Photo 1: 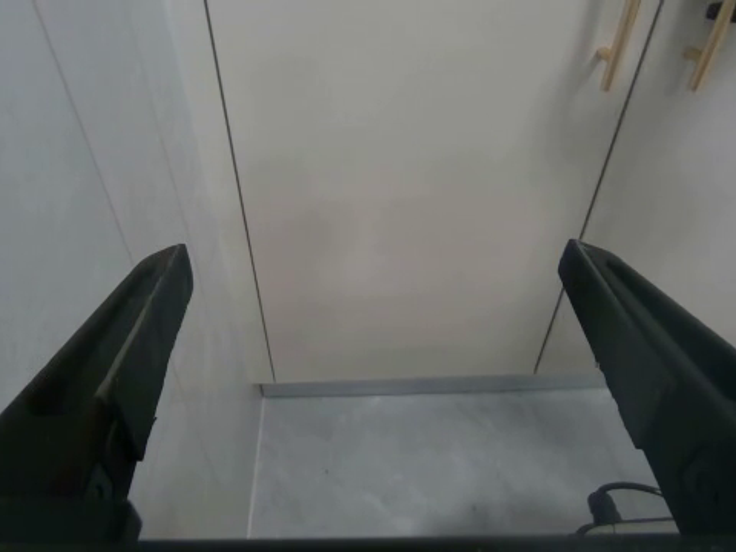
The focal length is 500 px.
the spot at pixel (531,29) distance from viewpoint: 47.2 cm
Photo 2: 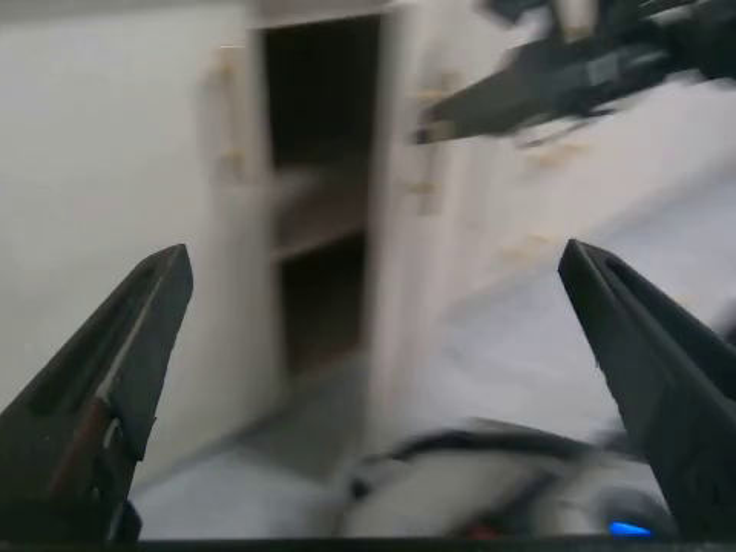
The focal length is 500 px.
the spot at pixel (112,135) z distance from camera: 39.4 cm
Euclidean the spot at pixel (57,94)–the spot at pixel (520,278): 88.6 cm
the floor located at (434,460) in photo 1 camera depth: 78.7 cm
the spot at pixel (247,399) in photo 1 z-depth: 71.7 cm
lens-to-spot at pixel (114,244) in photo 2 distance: 44.3 cm
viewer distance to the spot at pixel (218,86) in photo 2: 43.1 cm
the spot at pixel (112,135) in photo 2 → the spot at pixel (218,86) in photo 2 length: 9.9 cm
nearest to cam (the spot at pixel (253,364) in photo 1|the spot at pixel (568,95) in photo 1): The spot at pixel (568,95) in photo 1
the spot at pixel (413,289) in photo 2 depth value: 81.2 cm
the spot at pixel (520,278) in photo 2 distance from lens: 104.3 cm
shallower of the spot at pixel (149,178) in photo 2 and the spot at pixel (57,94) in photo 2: The spot at pixel (57,94) in photo 2
